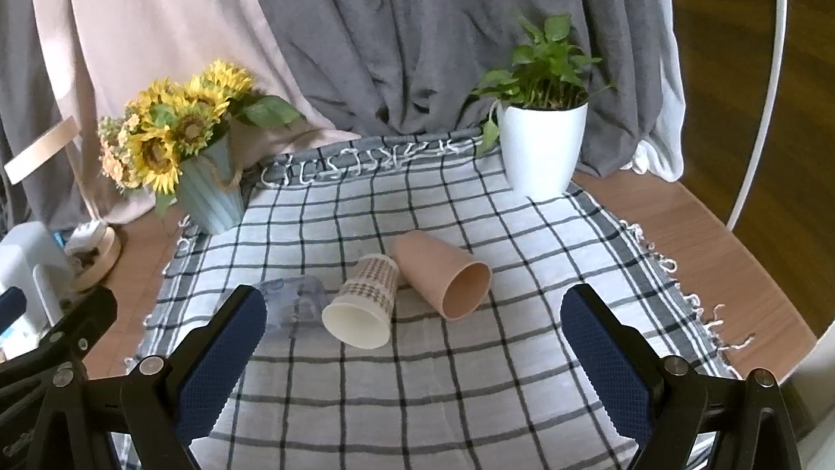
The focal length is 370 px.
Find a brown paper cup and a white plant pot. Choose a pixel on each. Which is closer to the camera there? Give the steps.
Brown paper cup: pixel (442, 280), depth ≈ 36.0 cm
White plant pot: pixel (541, 143), depth ≈ 49.1 cm
Comparison: 36.0 < 49.1
Closer to the camera: brown paper cup
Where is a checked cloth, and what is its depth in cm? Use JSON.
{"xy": [465, 431], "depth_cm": 27.4}
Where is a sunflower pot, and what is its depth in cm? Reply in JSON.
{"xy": [207, 191], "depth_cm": 52.3}
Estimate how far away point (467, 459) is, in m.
0.249
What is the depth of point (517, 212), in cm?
52.8
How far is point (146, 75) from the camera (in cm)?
51.9
